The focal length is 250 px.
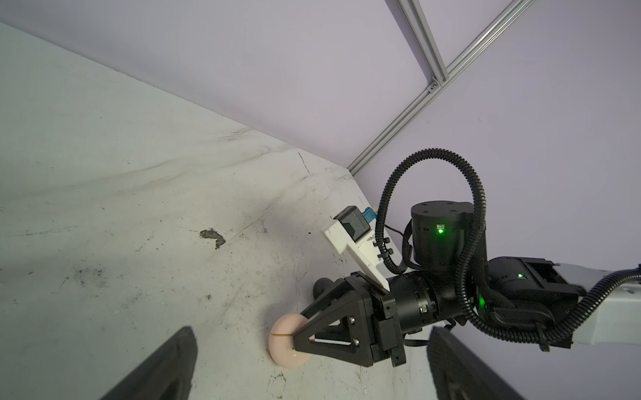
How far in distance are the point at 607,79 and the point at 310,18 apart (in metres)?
0.68

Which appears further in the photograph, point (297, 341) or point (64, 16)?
point (64, 16)

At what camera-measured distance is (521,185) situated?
2.112 ft

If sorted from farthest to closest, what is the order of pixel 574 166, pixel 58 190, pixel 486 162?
pixel 486 162 → pixel 574 166 → pixel 58 190

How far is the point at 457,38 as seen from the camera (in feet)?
2.22

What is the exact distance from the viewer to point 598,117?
1.878 feet

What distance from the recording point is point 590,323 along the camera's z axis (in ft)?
0.73

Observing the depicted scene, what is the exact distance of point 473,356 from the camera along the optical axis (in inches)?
3.03

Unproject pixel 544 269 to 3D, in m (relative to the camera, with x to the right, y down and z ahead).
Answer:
(0.237, 0.069, 0.266)

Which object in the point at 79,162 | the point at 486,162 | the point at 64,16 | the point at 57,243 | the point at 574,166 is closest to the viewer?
the point at 57,243

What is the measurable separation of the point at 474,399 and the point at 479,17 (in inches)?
33.71

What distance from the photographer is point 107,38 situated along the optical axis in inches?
13.92

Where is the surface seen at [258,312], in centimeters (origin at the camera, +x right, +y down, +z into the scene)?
(-7.2, 12.2, 28.6)

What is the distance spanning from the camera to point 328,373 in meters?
0.30

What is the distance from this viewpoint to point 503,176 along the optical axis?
668mm

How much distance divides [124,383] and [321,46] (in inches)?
22.42

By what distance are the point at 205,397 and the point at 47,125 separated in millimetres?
291

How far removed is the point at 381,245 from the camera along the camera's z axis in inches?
10.17

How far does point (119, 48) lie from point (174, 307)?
37.6cm

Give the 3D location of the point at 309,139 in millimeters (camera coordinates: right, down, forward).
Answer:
(-32, -162, 718)

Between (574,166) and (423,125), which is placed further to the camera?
(423,125)

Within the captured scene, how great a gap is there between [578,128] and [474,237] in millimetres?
624

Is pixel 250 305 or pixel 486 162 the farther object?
pixel 486 162
